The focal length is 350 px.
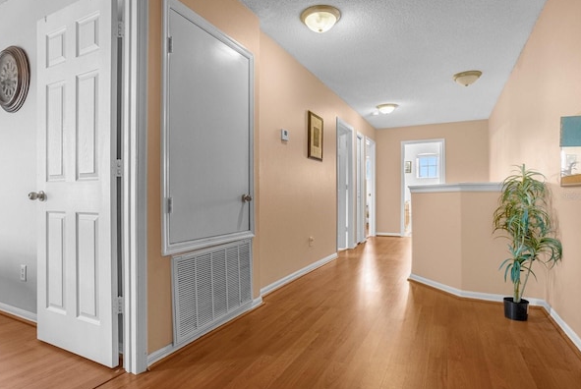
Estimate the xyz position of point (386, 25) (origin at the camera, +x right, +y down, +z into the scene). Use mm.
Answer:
(879, -1548, 3211)

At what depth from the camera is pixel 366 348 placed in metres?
2.16

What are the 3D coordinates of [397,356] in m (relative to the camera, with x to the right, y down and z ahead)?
(0.63, 0.95, 2.05)

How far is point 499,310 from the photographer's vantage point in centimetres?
287

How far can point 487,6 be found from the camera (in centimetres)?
292

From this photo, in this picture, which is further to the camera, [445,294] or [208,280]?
[445,294]

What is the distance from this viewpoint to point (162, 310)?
79.2 inches

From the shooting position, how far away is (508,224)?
280cm

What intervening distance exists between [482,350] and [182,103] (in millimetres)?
2376

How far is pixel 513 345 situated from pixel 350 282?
1718 mm

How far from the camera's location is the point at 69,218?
2.05m

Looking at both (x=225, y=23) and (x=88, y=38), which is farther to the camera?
(x=225, y=23)

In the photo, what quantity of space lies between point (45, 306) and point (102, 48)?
1.62 m

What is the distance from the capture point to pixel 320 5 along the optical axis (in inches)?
113

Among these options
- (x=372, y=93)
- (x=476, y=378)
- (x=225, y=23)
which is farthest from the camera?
(x=372, y=93)

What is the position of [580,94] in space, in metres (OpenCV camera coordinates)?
(1.76, -0.61, 2.16)

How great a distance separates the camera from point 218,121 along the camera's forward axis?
2.48 meters

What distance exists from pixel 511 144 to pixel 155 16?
4.45m

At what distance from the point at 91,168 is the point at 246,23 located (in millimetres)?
1730

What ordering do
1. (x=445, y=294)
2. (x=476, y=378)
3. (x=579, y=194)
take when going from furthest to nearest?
(x=445, y=294), (x=579, y=194), (x=476, y=378)

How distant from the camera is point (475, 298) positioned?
3158 mm
